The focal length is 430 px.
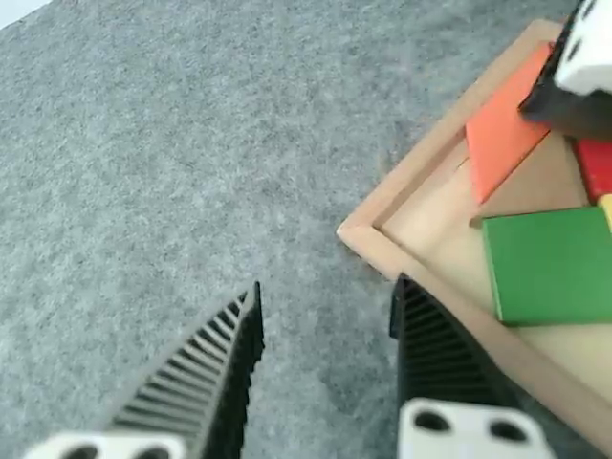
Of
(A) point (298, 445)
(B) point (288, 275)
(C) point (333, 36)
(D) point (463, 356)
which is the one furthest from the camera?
(C) point (333, 36)

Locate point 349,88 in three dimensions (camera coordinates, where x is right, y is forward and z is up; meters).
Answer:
(0.021, 0.209, 0.070)

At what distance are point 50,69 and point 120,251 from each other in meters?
0.18

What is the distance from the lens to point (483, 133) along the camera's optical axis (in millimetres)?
165

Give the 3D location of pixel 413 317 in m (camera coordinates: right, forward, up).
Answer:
(0.026, 0.106, -0.021)

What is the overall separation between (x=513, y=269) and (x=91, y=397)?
0.17m

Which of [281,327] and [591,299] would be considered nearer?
[591,299]

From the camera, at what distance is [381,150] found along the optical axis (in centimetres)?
18.8

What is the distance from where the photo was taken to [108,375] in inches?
7.29

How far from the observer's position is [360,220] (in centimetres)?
16.8

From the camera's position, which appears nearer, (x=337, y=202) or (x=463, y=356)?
(x=463, y=356)

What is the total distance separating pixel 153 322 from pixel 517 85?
17.8 centimetres

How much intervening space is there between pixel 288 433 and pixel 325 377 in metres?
0.02

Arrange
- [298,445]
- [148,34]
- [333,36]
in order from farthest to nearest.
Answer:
1. [148,34]
2. [333,36]
3. [298,445]

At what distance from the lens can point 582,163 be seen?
14.7 centimetres

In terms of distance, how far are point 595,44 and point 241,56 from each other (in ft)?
0.66

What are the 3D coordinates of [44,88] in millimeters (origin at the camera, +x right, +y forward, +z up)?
(-180, 298, 99)

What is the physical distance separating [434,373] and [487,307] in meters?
0.07

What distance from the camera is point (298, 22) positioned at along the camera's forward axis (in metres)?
0.24

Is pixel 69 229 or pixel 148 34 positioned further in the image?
pixel 148 34

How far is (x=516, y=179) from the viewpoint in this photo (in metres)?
0.15

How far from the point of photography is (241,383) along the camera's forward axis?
9.9 cm

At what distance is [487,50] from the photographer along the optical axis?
0.629 feet
